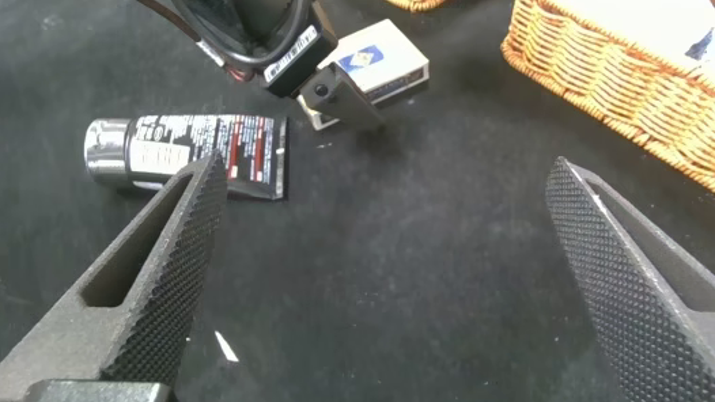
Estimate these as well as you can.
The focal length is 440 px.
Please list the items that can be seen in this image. In view are a dark tube with a silver cap, a small white and blue box, a wicker basket, a partly visible second wicker item, a black device with a cable, a small white scrap and two textured gripper fingers.
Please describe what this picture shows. The picture shows two textured gripper fingers over a dark surface, with a tube lying on the left, a small box and a black device with a cable near the top, and a wicker basket at the upper right.
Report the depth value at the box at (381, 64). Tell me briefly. Close to 0.327 metres.
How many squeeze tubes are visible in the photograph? There is one squeeze tube.
